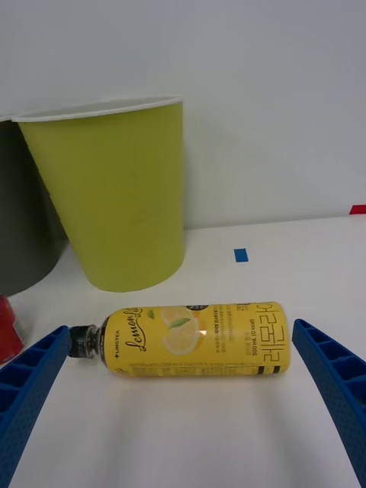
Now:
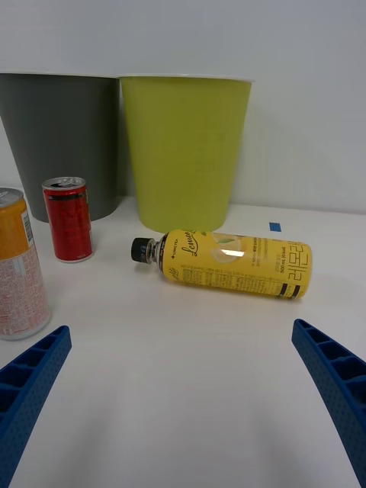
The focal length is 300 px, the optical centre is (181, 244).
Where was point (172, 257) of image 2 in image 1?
[116, 356]
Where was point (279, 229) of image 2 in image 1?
[246, 259]
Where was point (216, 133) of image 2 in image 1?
[150, 173]
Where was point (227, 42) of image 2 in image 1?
[148, 50]
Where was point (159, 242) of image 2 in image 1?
[99, 333]
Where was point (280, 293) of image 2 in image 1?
[258, 373]
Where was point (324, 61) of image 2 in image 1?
[264, 58]
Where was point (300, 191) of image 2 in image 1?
[263, 203]
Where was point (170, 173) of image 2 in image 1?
[104, 228]
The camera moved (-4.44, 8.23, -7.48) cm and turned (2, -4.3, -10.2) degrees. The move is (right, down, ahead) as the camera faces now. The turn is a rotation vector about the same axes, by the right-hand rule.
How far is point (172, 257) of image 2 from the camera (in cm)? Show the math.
In image 1: (116, 356)
Lens distortion: small
Corrected for the turn = (116, 356) rotated by (-2, 4.3, 10.2) degrees = (119, 355)
Shift in y = 355 - 257 = 98 px
Pixels from centre = 355 - 244 = 111 px
Depth = (focal length × move down - pixels from centre × move ahead) / shift = (300 × 8.23 - 111 × (-7.48)) / 98 = (2469 - (-830.28)) / 98 = 3299.28 / 98 = 33.7 cm
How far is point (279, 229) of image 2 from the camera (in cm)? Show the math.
In image 1: (246, 259)
Lens distortion: small
Corrected for the turn = (246, 259) rotated by (-2, 4.3, 10.2) degrees = (265, 283)
Shift in y = 283 - 229 = 54 px
Pixels from centre = 283 - 244 = 39 px
Depth = (focal length × move down - pixels from centre × move ahead) / shift = (300 × 8.23 - 39 × (-7.48)) / 54 = (2469 - (-291.72)) / 54 = 2760.72 / 54 = 51.1 cm
